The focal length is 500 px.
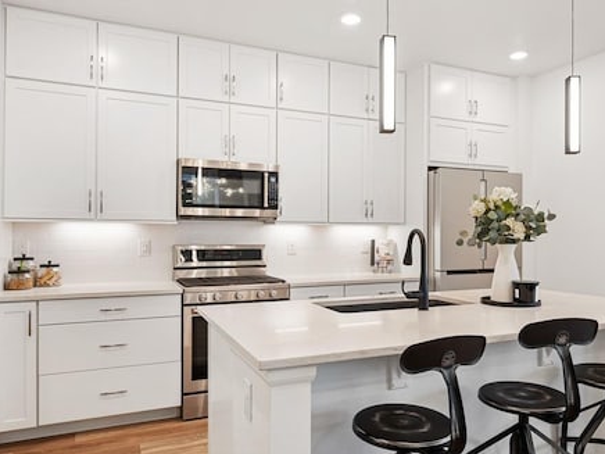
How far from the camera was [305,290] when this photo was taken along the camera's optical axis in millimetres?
3798

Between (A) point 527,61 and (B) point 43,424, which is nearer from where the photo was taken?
(B) point 43,424

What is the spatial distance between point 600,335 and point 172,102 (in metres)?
3.15

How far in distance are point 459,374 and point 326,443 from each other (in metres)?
0.67

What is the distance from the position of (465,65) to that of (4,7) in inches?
137

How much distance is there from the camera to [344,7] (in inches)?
130

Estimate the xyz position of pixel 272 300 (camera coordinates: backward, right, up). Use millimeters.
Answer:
(-3675, -214, -542)

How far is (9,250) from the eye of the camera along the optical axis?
139 inches

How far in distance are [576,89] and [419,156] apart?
1.91 m

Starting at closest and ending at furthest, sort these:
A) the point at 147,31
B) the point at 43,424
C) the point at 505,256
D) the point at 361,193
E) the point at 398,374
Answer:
the point at 398,374
the point at 505,256
the point at 43,424
the point at 147,31
the point at 361,193

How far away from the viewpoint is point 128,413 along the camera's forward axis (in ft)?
11.0

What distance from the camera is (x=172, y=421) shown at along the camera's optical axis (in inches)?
136

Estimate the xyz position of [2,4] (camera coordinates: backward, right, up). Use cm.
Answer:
(-333, -190, 141)

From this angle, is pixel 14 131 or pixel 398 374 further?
pixel 14 131

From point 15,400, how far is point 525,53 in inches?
174

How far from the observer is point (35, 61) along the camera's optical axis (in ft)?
11.2

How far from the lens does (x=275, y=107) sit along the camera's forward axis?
13.3 ft

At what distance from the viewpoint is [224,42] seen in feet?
12.8

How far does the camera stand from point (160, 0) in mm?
3272

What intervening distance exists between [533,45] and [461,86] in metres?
0.72

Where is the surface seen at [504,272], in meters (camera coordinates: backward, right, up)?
(-2.50, 1.04, -0.24)

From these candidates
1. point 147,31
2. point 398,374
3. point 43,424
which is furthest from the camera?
point 147,31
